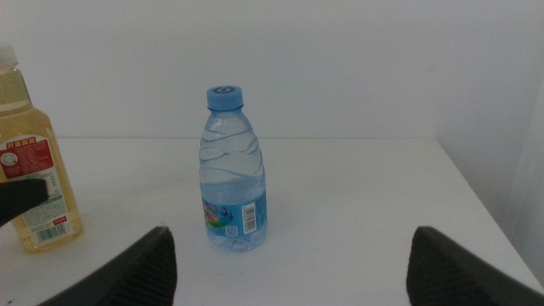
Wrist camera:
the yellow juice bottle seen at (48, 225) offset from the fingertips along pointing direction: 24.1 centimeters
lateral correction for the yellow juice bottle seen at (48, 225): left
